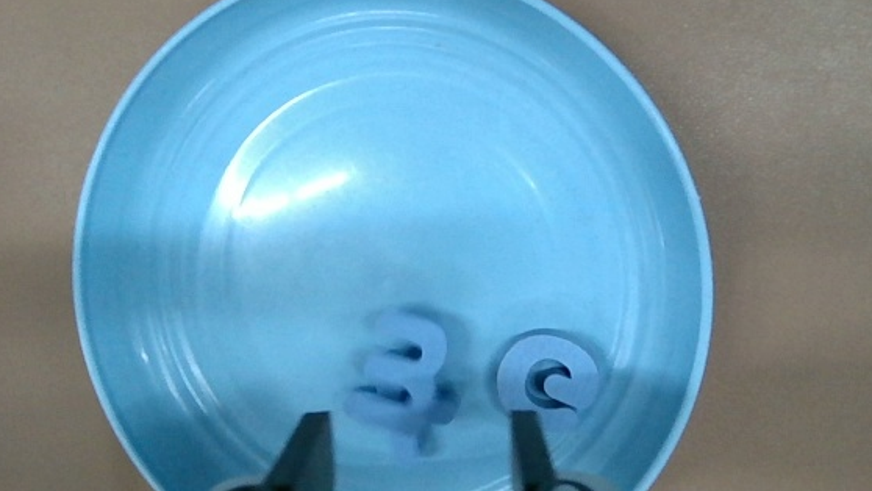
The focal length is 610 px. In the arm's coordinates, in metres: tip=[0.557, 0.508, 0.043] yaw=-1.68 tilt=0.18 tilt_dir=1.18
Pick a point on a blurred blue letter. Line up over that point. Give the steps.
Blurred blue letter: at (402, 382)
Going straight down, the gripper lands at: (446, 391)
Gap right in the picture ≈ -0.013 m
Gap up in the picture ≈ 0.004 m
Picture right, in the arm's axes = (cos(yaw), sin(yaw)) = (cos(-1.68), sin(-1.68)) = (-0.109, -0.994)
Picture up, in the arm's axes = (-sin(yaw), cos(yaw)) = (0.994, -0.109)
Move = gap right * picture right + gap up * picture up = -0.013 * (-0.109, -0.994) + 0.004 * (0.994, -0.109) = (0.005, 0.012) m
Target = tip + move = (0.557, 0.508) + (0.005, 0.012) = (0.562, 0.520) m
Length of the move = sqrt(0.005^2 + 0.012^2) = 0.013 m
Lined up before moving (within 0.02 m)? 0.013 < 0.02, so yes
